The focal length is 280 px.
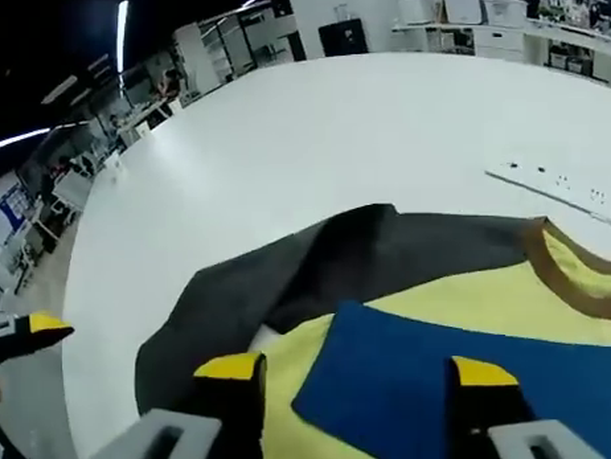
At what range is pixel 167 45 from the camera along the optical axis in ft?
14.30

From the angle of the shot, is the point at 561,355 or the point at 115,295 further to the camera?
the point at 115,295

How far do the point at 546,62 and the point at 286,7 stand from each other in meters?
3.50

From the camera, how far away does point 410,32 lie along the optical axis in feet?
6.36

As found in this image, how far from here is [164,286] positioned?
0.926ft

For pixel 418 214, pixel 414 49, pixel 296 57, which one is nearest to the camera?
pixel 418 214

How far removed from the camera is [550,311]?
0.405 feet

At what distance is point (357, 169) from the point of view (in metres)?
0.32

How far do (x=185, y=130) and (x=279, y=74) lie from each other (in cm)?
48.0

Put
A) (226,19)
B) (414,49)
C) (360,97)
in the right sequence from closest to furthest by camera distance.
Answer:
(360,97) → (414,49) → (226,19)

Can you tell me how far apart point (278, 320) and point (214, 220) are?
0.615ft

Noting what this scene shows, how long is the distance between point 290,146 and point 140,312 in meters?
0.32

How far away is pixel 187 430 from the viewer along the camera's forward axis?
0.180ft

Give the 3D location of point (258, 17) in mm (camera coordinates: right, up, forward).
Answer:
(-1190, 4390, 4569)

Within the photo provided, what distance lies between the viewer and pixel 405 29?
1.85 m

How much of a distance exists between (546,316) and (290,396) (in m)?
0.17

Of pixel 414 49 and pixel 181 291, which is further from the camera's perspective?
pixel 414 49

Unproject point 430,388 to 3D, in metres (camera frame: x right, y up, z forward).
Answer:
(0.067, -0.090, 0.127)

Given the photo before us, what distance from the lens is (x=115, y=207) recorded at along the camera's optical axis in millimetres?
566

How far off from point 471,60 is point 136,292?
0.91 meters

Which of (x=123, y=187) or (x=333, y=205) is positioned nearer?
(x=333, y=205)

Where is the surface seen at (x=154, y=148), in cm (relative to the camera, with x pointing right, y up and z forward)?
(-53.8, 27.4, 84.3)

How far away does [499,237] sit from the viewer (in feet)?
0.59
